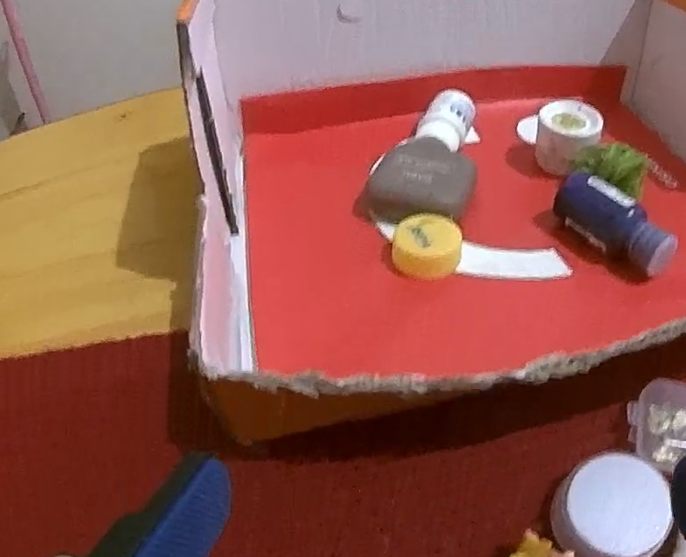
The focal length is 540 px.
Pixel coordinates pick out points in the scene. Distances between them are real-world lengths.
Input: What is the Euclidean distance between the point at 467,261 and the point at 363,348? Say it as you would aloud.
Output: Six centimetres.
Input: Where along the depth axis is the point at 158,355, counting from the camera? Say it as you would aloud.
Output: Twenty-one centimetres.
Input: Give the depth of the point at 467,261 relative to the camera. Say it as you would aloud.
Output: Twenty-three centimetres.
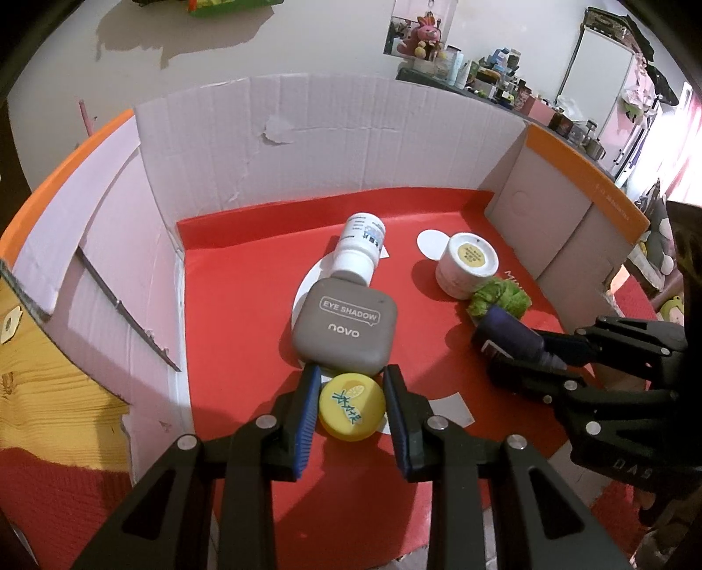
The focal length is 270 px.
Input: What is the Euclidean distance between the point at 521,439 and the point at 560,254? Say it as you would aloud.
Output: Eighteen centimetres.
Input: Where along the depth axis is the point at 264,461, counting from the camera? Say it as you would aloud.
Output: Seven centimetres.
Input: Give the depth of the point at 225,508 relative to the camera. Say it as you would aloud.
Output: Four centimetres.
